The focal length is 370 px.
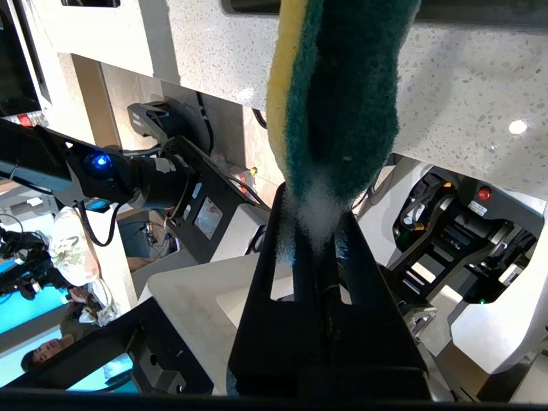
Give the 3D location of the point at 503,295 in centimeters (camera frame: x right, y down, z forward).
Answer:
(57.3, 22.6, 91.2)

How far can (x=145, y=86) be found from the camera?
2549 millimetres

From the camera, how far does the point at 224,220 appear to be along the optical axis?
570 mm

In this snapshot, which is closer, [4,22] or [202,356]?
[202,356]

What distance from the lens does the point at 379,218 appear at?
1.138 metres

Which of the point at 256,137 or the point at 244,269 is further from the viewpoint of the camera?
the point at 256,137

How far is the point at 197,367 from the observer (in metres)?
0.262

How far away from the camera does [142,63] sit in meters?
0.610

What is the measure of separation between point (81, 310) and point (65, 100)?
1149 millimetres

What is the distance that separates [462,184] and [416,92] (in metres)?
0.752

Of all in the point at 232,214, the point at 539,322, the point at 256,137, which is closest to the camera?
the point at 232,214

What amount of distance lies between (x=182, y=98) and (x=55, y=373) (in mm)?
2178

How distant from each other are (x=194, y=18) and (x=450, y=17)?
319mm

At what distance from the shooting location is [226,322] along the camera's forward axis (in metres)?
0.311

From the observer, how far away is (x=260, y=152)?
188.5 cm

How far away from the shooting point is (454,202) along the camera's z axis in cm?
97.0

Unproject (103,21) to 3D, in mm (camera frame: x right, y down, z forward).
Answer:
(-311, -336, 672)
